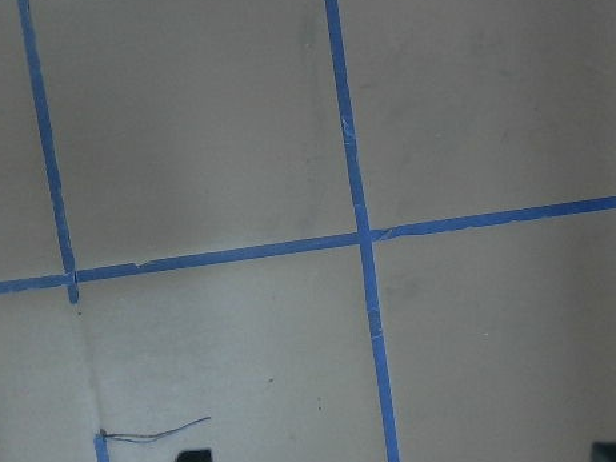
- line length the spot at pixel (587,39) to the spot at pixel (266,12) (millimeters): 257
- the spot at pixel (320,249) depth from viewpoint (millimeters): 511
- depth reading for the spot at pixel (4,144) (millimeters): 522
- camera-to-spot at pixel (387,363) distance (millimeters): 517
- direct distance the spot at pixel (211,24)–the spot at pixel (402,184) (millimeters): 199
